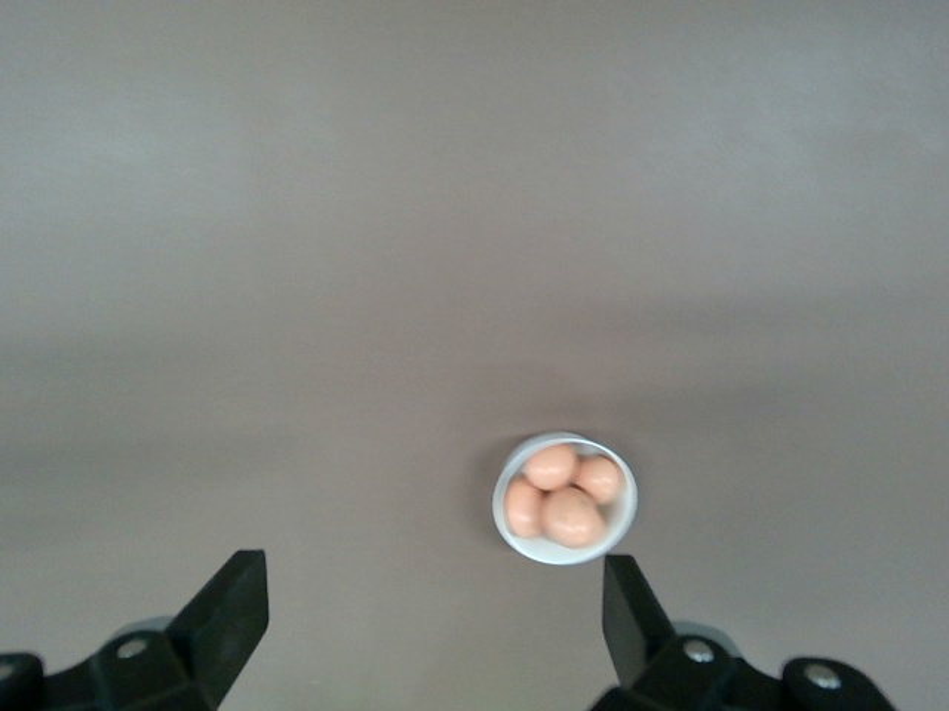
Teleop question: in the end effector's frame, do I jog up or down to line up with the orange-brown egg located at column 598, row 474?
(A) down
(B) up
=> (A)
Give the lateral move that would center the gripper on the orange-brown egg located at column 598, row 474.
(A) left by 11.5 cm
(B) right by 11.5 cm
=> (B)
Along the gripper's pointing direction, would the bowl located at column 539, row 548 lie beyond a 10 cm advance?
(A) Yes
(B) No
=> (A)
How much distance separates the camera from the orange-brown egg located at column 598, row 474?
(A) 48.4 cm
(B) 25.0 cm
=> (A)
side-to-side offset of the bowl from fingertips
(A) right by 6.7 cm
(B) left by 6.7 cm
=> (A)
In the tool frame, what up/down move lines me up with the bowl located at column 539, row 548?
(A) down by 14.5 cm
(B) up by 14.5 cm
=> (A)
